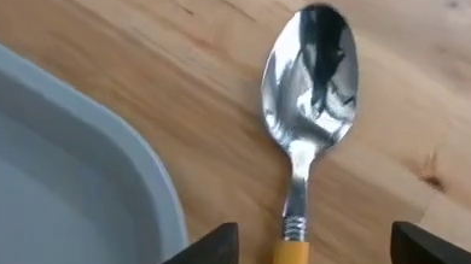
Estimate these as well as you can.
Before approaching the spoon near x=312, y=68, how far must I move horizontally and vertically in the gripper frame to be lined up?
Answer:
1 mm to the right, then 38 mm up.
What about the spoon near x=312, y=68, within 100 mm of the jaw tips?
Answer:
Yes.
